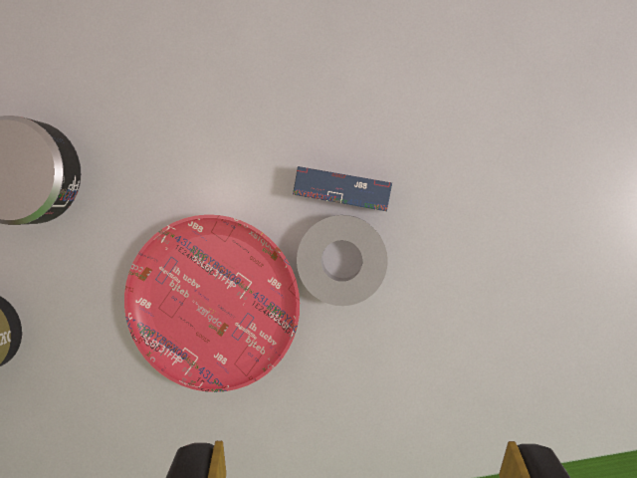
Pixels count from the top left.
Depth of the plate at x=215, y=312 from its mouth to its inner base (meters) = 0.012
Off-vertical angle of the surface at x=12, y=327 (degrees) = 1
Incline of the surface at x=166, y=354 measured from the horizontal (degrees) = 27
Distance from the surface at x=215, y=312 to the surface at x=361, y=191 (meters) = 0.155
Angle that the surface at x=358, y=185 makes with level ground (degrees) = 0
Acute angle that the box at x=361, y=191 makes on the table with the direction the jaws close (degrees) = 10
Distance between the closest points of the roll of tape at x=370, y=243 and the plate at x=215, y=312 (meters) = 0.004
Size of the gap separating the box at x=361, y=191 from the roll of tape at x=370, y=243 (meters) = 0.008
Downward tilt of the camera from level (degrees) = 84
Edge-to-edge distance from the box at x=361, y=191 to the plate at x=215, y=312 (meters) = 0.038
